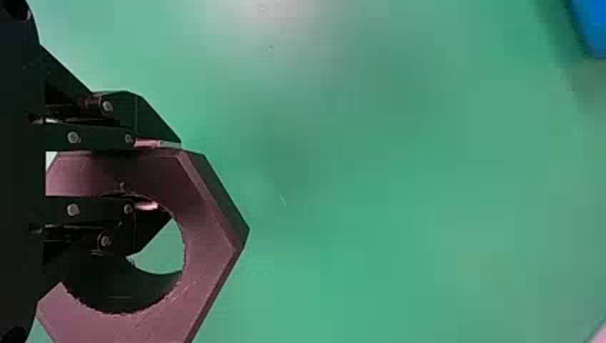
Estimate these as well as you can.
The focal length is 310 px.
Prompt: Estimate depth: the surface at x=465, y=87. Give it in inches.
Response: It's roughly 12.0 inches from the lens.

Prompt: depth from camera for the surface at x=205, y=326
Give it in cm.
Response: Around 27.0 centimeters.

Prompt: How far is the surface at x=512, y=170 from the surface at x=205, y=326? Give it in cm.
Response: It's about 35.7 centimeters.

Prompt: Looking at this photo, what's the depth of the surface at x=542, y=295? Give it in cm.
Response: About 39.5 centimeters.

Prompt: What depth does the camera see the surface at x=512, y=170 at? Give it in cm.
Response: Close to 34.3 centimeters.

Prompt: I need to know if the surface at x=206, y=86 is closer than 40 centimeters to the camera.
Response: yes

